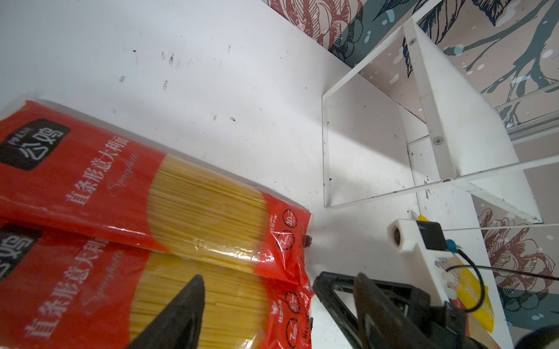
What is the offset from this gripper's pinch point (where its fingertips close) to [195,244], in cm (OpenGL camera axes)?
(-7.0, -0.8, -7.4)

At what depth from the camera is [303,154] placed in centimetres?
31.0

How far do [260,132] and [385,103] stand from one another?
39.4 centimetres

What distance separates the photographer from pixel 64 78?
183mm

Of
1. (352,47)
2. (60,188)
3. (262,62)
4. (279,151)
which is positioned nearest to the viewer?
(60,188)

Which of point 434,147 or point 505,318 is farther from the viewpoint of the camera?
point 505,318

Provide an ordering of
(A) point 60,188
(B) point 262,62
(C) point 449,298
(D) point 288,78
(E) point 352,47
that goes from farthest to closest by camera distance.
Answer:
(E) point 352,47, (D) point 288,78, (B) point 262,62, (C) point 449,298, (A) point 60,188

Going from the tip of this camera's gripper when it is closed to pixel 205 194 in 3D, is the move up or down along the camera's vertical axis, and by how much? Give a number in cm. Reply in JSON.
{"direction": "up", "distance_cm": 2.9}

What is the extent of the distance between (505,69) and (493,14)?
6.65 inches

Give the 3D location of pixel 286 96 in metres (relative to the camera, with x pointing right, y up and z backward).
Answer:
(0.014, 0.114, -0.328)

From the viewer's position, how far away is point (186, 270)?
166mm

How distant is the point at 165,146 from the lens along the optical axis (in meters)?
0.211

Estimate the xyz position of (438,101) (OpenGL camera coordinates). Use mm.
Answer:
(165, 66, -202)

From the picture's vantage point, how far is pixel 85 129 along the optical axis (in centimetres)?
15.9

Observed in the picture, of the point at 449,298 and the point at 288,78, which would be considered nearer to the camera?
the point at 449,298

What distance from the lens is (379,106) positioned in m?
0.487

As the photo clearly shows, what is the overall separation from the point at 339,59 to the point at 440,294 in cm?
48.2

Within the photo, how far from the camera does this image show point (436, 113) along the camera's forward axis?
19.3cm

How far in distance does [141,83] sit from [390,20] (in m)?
0.484

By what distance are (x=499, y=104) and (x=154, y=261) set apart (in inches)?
34.70

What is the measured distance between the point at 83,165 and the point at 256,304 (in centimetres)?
17.4

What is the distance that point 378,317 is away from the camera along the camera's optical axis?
0.073 meters

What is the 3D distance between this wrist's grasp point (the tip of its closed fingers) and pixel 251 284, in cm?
11.1

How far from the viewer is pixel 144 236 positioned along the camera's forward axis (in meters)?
0.152

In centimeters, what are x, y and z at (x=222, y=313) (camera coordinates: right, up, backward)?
(-4.6, -11.1, -16.3)

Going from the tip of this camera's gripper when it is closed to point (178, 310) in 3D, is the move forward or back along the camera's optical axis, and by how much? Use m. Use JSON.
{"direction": "back", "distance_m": 0.022}

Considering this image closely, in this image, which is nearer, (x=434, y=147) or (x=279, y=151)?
(x=434, y=147)
